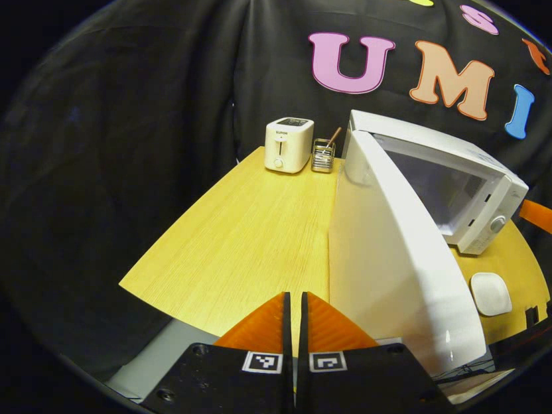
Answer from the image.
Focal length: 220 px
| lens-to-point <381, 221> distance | 14 cm |
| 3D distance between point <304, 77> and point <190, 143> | 53 cm |
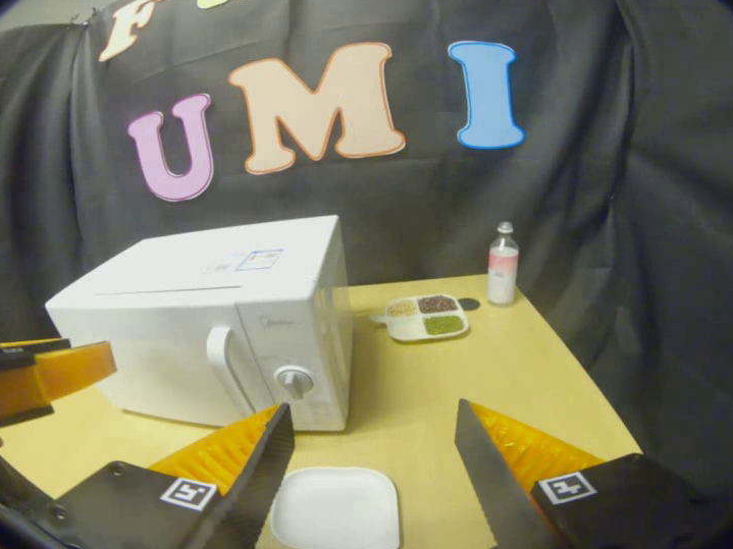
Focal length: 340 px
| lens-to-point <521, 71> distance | 55 cm |
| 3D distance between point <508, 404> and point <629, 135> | 76 cm |
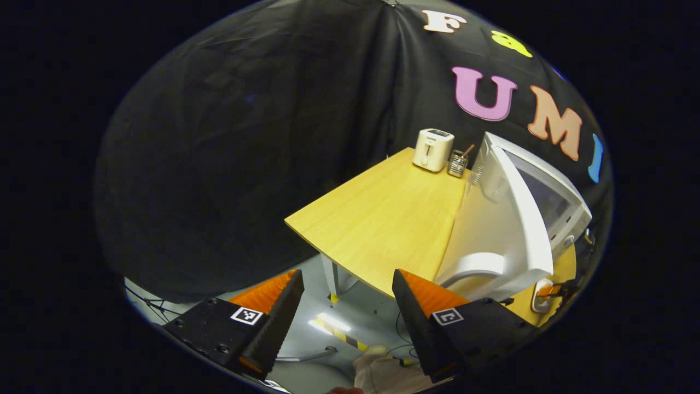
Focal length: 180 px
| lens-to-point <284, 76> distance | 35 cm |
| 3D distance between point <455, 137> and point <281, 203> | 88 cm |
